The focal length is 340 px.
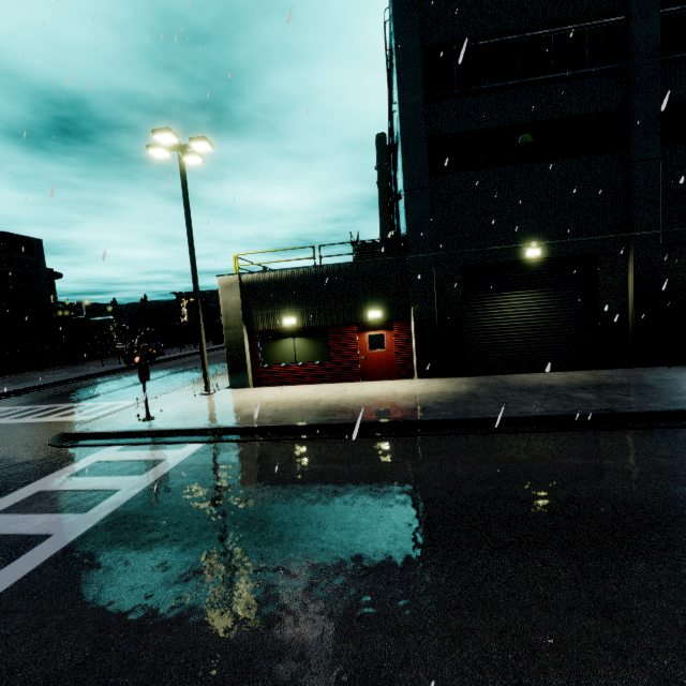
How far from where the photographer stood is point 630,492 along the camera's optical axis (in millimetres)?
5316

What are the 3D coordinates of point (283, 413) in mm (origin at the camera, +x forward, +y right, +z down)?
(10445, -1812, 2138)

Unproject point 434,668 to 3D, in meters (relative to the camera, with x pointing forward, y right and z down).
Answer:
(2.96, 0.79, 2.80)

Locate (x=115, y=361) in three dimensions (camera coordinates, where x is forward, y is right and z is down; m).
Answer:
(38.00, -25.23, 2.08)

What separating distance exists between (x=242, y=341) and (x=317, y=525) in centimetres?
1072

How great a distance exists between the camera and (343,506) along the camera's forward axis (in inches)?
219

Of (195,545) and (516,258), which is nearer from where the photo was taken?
(195,545)

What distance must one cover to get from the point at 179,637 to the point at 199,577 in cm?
82

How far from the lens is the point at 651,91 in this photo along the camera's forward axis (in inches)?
471

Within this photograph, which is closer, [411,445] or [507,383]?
[411,445]

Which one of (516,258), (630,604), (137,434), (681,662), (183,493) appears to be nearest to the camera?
(681,662)

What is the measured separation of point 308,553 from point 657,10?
1946cm

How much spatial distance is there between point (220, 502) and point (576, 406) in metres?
8.70

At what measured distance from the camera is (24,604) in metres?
4.04

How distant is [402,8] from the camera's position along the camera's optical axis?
1273cm

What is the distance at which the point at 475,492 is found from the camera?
18.6ft

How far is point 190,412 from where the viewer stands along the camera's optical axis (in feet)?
37.7

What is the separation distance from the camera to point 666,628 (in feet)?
10.3

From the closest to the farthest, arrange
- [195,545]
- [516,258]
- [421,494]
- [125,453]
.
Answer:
1. [195,545]
2. [421,494]
3. [125,453]
4. [516,258]

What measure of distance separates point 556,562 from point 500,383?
8680 mm

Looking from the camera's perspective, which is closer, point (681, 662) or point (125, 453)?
point (681, 662)

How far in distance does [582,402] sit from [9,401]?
25439 millimetres

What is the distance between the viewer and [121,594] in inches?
160
